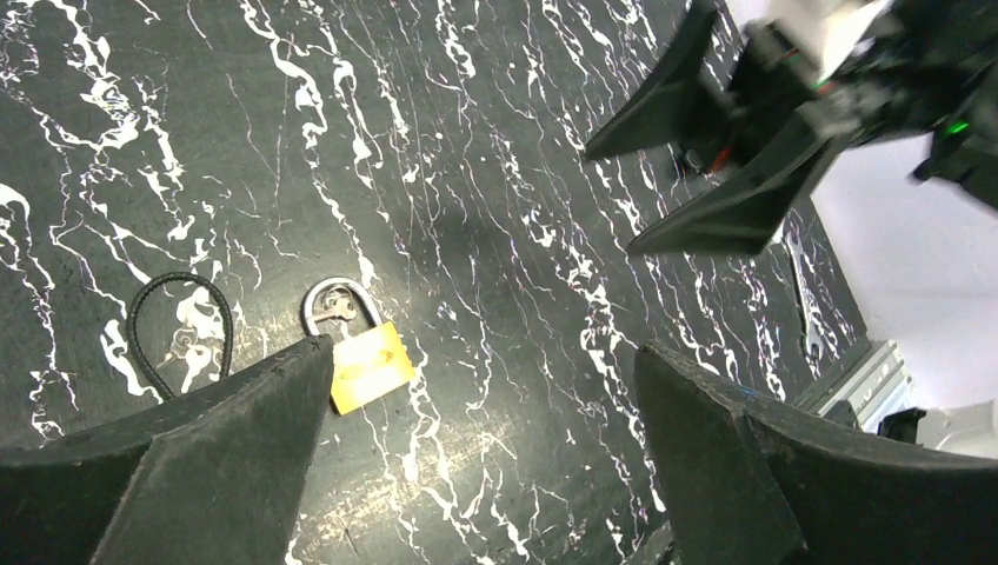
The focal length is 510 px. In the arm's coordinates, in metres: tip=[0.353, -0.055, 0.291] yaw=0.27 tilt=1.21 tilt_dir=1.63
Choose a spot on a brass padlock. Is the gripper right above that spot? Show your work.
Brass padlock: at (372, 365)
Going straight down, the gripper lands at: (305, 398)
Error right in the image ≈ 0.044 m
Error up in the image ≈ 0.026 m
Image right, in the arm's axes = (cos(yaw), sin(yaw)) = (cos(0.27), sin(0.27)) = (0.964, 0.267)
Image up, in the arm's axes = (-sin(yaw), cos(yaw)) = (-0.267, 0.964)
Move = error right × image right + error up × image up = 0.044 × (0.964, 0.267) + 0.026 × (-0.267, 0.964) = (0.035, 0.037) m
Goal = tip + move = (0.353, -0.055) + (0.035, 0.037) = (0.388, -0.018) m
Length of the move = √(0.035² + 0.037²) = 0.051 m
Lined up (within 0.02 m)? 0.051 ≥ 0.02, so no
